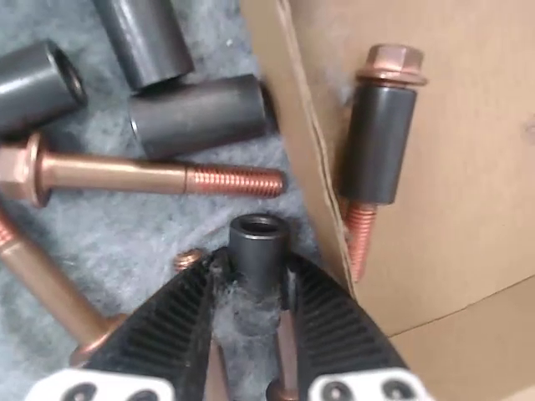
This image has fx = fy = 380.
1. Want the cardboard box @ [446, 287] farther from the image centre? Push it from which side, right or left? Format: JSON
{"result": "left"}
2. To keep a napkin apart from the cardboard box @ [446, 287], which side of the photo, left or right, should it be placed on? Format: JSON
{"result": "left"}
